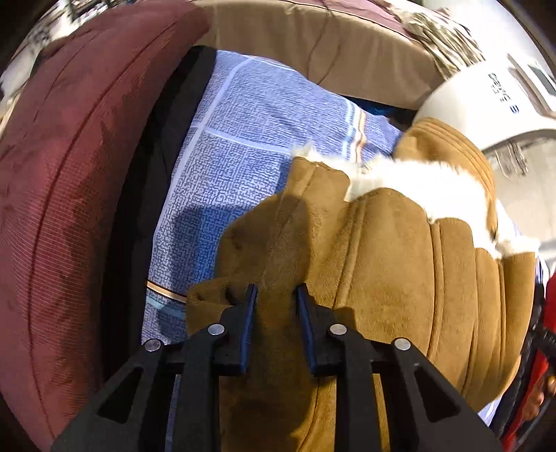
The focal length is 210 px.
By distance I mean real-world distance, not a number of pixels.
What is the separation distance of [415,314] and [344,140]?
18.0 centimetres

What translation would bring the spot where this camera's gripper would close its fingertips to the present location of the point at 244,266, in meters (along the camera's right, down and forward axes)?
(-0.022, -0.012, 0.008)

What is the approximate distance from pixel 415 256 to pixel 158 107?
0.227 meters

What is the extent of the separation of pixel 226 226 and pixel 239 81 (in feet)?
0.561

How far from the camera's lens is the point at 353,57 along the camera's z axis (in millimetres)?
613

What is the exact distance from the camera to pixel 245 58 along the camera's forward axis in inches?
8.47

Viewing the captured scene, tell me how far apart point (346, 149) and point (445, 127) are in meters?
0.135

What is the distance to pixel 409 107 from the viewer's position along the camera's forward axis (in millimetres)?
897

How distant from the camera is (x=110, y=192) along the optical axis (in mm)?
90

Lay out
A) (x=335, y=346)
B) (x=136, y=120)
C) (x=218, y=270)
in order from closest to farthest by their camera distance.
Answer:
(x=335, y=346) → (x=136, y=120) → (x=218, y=270)

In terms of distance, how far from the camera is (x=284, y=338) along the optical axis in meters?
0.099

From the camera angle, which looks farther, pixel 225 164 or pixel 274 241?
pixel 225 164

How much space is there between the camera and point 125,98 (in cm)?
8.2

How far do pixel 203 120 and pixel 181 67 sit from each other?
0.066m

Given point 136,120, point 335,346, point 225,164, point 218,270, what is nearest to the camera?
point 335,346

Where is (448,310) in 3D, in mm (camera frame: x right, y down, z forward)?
(124, 57, 110)

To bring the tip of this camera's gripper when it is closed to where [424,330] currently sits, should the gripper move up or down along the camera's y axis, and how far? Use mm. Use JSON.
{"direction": "down", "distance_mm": 30}

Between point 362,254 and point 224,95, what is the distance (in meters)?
0.209

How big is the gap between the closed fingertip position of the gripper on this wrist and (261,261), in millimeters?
19

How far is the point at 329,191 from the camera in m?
0.147

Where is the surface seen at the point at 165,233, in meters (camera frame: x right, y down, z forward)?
(-0.096, 0.001, 0.164)

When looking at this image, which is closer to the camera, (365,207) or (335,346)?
(335,346)

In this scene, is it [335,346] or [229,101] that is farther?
[229,101]

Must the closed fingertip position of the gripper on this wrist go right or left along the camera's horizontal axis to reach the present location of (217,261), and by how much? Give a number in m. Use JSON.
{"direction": "left", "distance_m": 0.044}

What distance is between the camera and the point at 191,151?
17.9 cm

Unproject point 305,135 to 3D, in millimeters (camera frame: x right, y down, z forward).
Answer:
(28, -98, 200)

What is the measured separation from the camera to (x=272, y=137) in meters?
0.195
